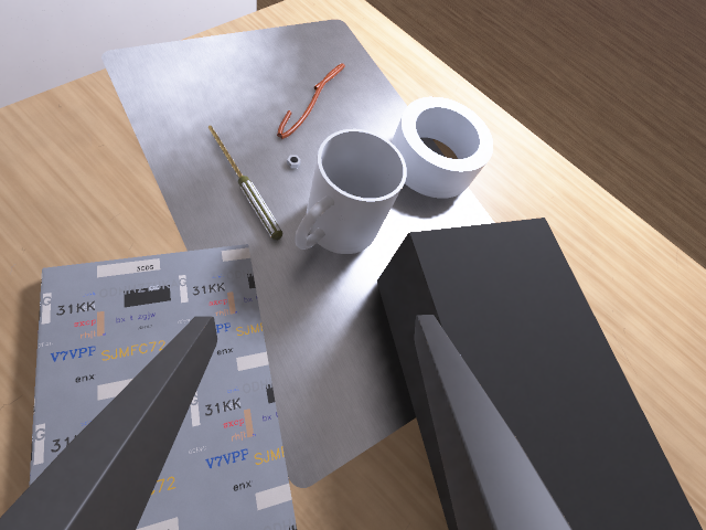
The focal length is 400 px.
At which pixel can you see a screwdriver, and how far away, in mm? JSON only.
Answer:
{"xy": [253, 195], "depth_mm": 393}

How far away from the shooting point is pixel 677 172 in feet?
6.679

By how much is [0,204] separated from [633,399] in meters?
0.536

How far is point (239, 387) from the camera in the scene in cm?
31.0

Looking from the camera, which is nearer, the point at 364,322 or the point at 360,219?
the point at 360,219

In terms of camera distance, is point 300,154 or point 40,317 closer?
point 40,317

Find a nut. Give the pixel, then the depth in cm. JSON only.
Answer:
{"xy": [293, 159], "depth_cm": 43.6}

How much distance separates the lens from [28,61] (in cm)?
56.2

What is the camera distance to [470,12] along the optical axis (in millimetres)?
2287

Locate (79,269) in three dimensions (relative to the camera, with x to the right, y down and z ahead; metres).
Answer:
(-0.222, 0.004, 0.323)

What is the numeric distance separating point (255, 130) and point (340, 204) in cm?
18.1

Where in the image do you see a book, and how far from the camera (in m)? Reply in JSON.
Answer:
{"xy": [122, 335], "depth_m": 0.309}

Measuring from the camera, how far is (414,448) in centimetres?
33.2

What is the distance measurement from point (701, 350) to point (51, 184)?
0.691 metres

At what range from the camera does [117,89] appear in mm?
429

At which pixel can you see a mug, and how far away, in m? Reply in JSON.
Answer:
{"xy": [356, 175], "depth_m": 0.403}

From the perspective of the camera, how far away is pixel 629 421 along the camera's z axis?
0.918 feet

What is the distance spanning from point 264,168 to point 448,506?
0.354m

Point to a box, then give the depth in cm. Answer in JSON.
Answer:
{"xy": [534, 370], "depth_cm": 28.1}

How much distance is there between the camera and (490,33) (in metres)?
2.234

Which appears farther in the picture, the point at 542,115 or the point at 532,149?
the point at 542,115

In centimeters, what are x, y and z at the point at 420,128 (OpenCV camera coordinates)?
(8.2, -16.5, 48.1)
